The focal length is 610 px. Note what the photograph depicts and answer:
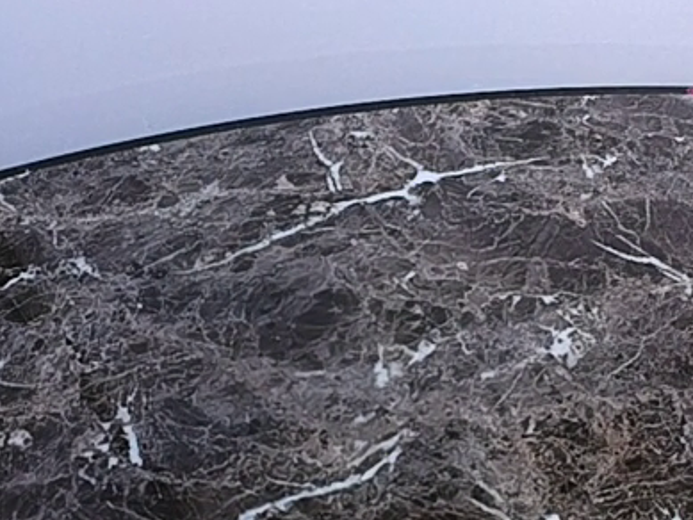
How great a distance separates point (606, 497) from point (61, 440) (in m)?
0.313

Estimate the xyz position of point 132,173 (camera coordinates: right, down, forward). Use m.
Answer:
(-0.164, -0.069, 0.451)

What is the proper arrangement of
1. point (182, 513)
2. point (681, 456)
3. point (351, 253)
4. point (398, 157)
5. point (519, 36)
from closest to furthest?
point (182, 513)
point (681, 456)
point (351, 253)
point (398, 157)
point (519, 36)

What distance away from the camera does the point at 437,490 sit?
11.99 inches

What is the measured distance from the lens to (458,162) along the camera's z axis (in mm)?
461

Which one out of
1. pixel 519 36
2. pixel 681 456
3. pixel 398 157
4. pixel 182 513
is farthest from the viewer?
pixel 519 36

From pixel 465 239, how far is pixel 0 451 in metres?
0.329

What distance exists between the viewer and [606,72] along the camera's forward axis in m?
0.557

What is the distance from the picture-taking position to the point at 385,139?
0.476m

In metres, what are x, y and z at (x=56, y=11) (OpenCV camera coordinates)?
(-0.212, -0.191, 0.397)

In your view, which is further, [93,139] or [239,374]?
[93,139]

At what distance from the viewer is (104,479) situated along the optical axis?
0.302 m

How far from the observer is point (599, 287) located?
0.391m

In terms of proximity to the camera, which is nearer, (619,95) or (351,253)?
(351,253)

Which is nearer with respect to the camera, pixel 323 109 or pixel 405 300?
pixel 405 300

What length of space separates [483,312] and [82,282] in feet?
0.868

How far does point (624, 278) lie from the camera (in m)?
0.397

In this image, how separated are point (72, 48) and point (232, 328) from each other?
0.259 meters

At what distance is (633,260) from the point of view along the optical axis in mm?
407

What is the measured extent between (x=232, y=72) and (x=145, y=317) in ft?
0.733

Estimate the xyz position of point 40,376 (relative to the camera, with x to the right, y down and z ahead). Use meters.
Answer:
(-0.190, 0.069, 0.341)

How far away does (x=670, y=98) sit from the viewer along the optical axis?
539mm
